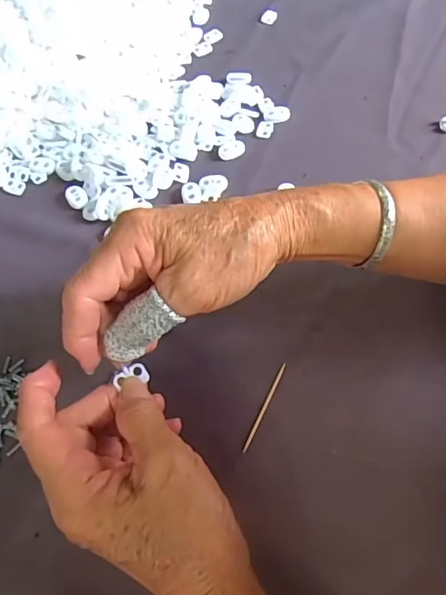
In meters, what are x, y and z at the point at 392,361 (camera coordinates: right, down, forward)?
(0.109, 0.041, 0.319)

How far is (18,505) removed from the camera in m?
0.297

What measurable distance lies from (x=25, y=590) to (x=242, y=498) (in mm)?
124

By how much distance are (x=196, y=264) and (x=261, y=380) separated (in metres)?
0.104

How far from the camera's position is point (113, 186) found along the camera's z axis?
1.351 ft

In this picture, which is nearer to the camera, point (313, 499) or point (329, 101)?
point (313, 499)

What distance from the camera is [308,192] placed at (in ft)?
0.914

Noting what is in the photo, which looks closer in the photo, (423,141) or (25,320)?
(25,320)

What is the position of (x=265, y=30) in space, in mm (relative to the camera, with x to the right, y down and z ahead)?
(45, -273, 520)

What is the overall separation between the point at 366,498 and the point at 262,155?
27.9cm

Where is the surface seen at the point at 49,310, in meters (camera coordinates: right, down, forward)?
(-0.121, 0.010, 0.365)

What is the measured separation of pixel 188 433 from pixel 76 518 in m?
0.100

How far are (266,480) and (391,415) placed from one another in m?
0.086

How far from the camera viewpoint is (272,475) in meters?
0.292

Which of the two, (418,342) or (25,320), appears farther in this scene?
(25,320)

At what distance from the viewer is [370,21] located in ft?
1.680

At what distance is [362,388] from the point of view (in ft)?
1.025

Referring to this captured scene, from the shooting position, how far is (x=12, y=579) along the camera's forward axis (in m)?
0.277

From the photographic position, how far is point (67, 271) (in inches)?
14.93

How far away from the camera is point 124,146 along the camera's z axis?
0.434 metres

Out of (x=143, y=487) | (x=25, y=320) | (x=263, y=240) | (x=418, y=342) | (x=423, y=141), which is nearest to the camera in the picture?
(x=143, y=487)

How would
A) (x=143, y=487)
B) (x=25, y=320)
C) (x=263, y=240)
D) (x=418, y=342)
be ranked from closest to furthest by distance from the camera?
1. (x=143, y=487)
2. (x=263, y=240)
3. (x=418, y=342)
4. (x=25, y=320)

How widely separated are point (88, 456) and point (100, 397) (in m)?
0.035
